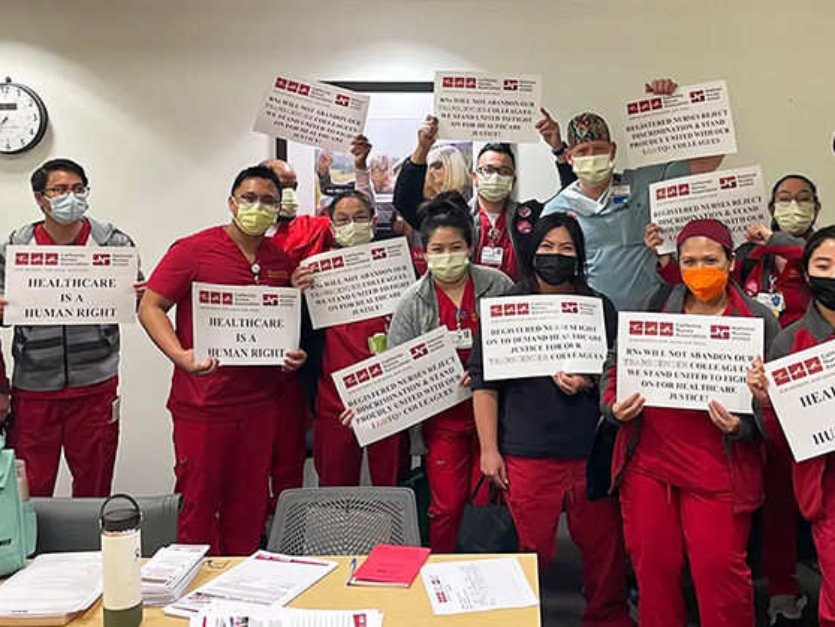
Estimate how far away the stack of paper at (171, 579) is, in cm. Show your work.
Endpoints: (188, 544), (148, 606)
Real span ~ 18.0 cm
Apparent span = sqrt((188 - 148)**2 + (606 - 544)**2) = 74 px
Focal length ~ 760 px
Depth = focal length * real span / apparent span = 760 * 18.0 / 74 = 184.9 cm
